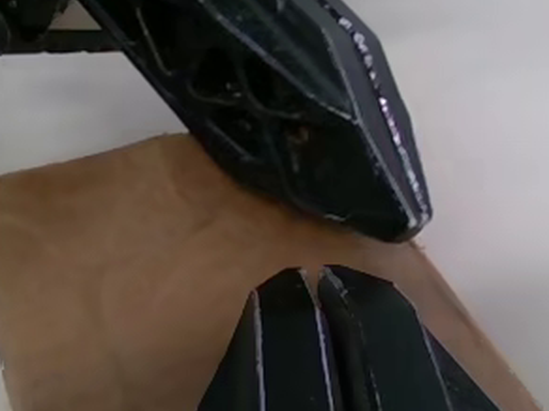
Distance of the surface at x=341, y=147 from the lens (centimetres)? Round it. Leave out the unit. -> 11
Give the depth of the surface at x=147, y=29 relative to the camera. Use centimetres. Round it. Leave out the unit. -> 12
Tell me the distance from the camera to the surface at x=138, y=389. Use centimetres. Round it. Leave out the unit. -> 10
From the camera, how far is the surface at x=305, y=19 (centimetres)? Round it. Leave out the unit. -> 11
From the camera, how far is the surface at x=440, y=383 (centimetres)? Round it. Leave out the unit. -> 7
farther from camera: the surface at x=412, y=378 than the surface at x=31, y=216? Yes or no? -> No
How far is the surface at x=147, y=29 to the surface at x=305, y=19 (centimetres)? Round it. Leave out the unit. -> 3
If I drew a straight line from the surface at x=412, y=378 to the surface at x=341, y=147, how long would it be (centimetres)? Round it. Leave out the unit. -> 5
